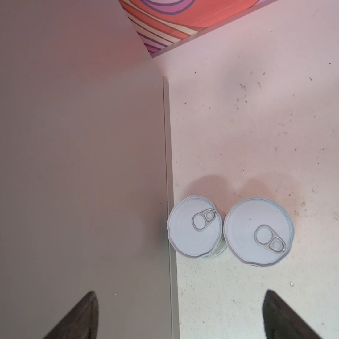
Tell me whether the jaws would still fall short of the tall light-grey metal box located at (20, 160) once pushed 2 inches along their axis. Yes.
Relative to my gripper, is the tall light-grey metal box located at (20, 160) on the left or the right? left
